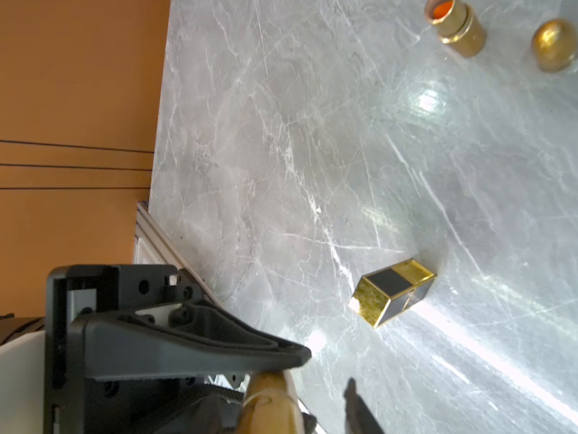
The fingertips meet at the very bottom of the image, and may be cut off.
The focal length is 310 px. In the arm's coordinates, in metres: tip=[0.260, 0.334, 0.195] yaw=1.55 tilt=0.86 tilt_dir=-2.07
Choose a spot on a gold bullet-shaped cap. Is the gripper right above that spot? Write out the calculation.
Gold bullet-shaped cap: at (555, 40)
Going straight down, the gripper lands at: (471, 292)
Error right in the picture ≈ 0.039 m
Error up in the picture ≈ 0.133 m
Picture right, in the arm's axes = (cos(yaw), sin(yaw)) = (cos(1.55), sin(1.55)) = (0.021, 1.000)
Picture up, in the arm's axes = (-sin(yaw), cos(yaw)) = (-1.000, 0.021)
Move = error right × picture right + error up × picture up = 0.039 × (0.021, 1.000) + 0.133 × (-1.000, 0.021) = (-0.132, 0.042) m
New position = tip + move = (0.260, 0.334) + (-0.132, 0.042) = (0.128, 0.376) m
Length of the move = √((-0.132)² + 0.042²) = 0.139 m
Lined up (within 0.02 m)? 0.139 ≥ 0.02, so no
